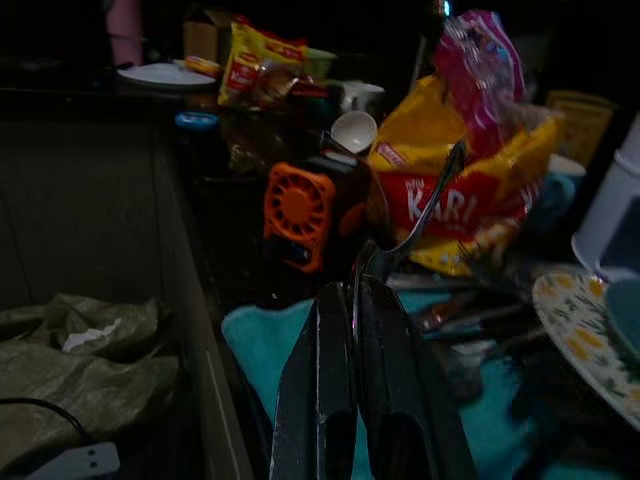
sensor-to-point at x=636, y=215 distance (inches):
14.0
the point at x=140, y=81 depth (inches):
33.0
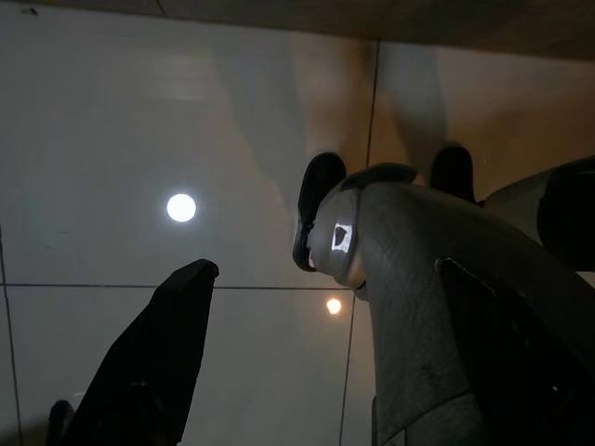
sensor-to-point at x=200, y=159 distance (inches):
22.7
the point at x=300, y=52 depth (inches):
22.0
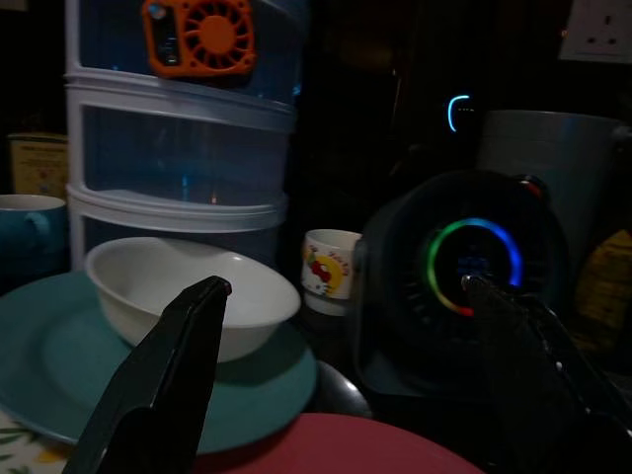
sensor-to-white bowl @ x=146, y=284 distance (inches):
12.9
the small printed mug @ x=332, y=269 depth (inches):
17.4
